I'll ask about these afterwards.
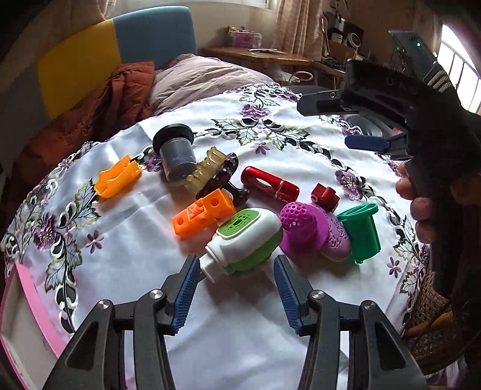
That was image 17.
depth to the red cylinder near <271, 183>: 8.3 in
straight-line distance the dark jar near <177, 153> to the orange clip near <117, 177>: 3.3 in
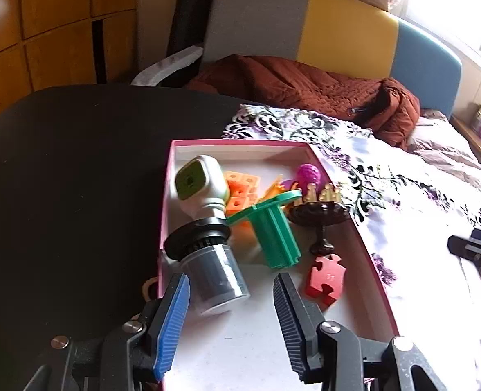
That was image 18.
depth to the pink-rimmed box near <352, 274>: 9.0 in
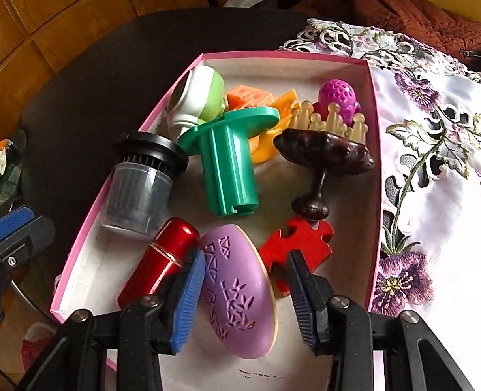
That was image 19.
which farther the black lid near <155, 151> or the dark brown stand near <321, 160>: The black lid
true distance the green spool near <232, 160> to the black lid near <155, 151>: 2.1 in
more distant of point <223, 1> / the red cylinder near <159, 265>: Point <223, 1>
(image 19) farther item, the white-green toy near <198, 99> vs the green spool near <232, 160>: The white-green toy
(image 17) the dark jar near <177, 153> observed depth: 7.8 in
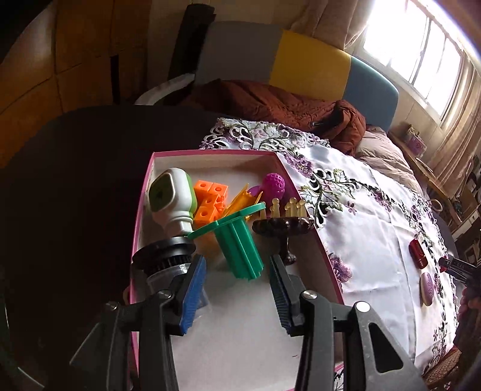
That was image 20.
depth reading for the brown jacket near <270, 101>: 23.5 in
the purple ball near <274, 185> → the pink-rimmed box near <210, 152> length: 4.2 in
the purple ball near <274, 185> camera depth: 8.3 in
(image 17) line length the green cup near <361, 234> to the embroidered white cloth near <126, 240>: 9.8 in
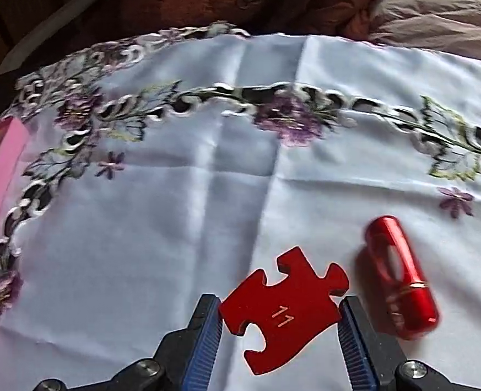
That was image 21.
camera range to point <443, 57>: 11.9 in
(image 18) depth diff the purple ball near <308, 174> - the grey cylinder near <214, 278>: 3.8 in
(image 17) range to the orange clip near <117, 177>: 7.6 in
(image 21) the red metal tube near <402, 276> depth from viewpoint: 6.2 in
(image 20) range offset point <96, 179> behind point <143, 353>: 7.2 in
